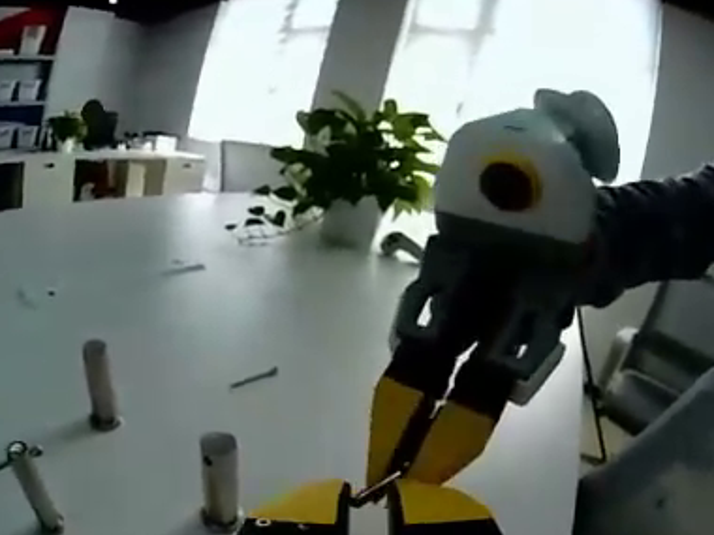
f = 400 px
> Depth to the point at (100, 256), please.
Roughly 55.7 centimetres from the viewpoint.
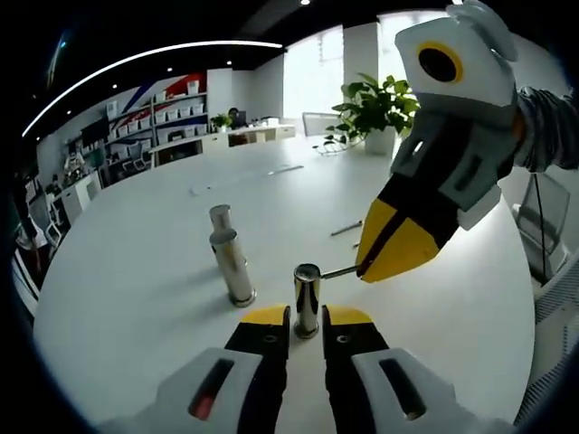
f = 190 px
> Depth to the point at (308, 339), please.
Roughly 12.0 centimetres from the viewpoint.
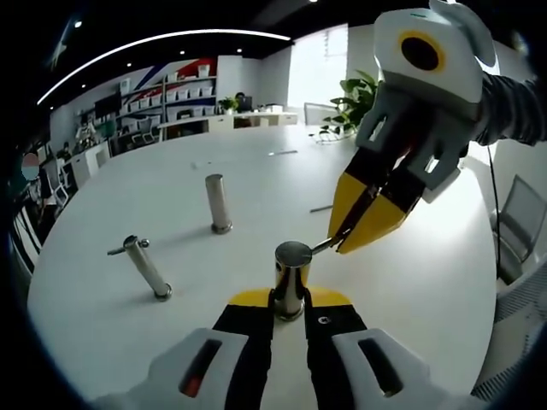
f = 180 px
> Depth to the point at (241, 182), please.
Roughly 31.9 centimetres from the viewpoint.
